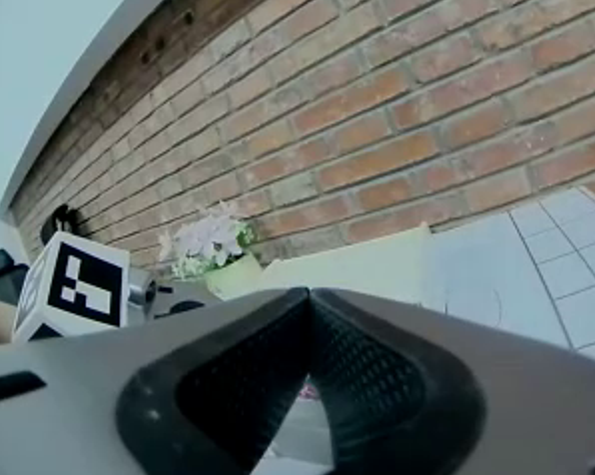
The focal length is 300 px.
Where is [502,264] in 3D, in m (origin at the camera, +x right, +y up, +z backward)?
(0.259, -0.047, -0.354)

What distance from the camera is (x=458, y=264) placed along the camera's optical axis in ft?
1.354

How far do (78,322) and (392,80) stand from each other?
514 mm

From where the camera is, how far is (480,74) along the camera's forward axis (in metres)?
0.381

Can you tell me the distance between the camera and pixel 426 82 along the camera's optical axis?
0.425 m

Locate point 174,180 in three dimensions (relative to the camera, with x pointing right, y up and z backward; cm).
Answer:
(-34.2, 14.6, -79.6)

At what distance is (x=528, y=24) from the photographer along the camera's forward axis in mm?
312

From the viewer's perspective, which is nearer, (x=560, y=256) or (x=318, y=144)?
(x=560, y=256)

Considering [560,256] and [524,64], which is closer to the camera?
[560,256]

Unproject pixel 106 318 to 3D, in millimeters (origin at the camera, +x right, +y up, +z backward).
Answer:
(-124, -59, -188)

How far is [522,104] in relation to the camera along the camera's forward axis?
374mm

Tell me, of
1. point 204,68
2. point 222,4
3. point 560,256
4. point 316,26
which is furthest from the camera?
point 204,68

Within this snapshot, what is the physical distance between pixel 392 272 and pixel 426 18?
0.398m

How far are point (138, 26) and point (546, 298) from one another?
101.7cm

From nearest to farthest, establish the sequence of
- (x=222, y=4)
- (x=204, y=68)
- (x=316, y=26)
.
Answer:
(x=316, y=26)
(x=222, y=4)
(x=204, y=68)

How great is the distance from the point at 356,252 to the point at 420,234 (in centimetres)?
9.3

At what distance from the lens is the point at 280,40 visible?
1.628 feet

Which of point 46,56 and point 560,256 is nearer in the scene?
point 560,256

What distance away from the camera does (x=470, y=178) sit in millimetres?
464

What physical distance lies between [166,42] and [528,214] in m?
0.864

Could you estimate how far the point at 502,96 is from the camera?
0.383 m

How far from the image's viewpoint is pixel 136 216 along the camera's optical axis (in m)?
0.961

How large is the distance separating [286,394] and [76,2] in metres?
0.936
